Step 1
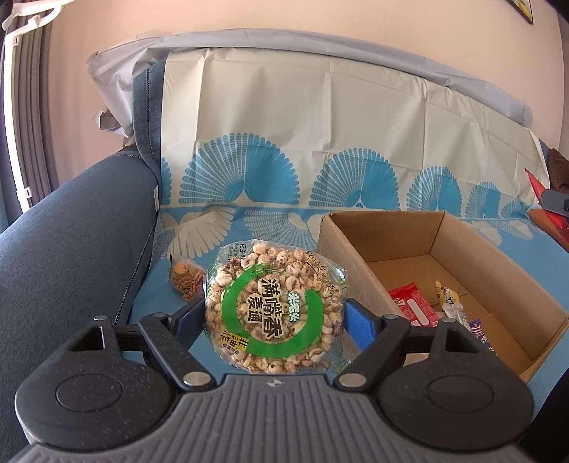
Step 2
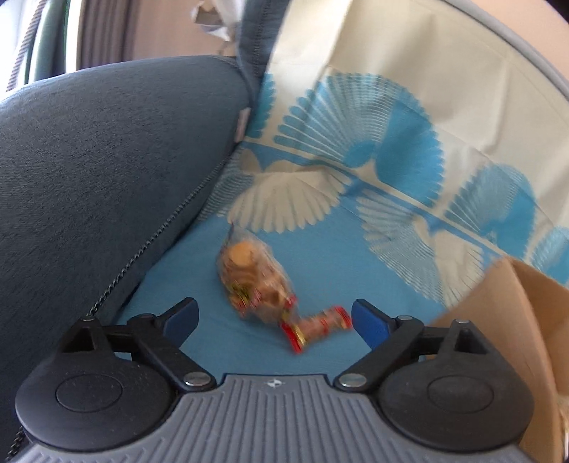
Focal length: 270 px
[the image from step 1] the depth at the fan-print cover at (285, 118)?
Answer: 567 millimetres
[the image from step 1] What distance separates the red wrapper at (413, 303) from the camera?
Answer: 332 millimetres
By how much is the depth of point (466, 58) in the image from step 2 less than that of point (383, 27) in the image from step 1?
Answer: 345 millimetres
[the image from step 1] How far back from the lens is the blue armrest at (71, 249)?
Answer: 231 millimetres
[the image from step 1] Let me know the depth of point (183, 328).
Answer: 106 millimetres
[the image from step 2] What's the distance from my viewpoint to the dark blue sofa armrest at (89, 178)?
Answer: 125 millimetres
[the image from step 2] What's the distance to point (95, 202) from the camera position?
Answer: 132 millimetres
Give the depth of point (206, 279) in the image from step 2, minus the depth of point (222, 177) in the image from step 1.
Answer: -290 millimetres
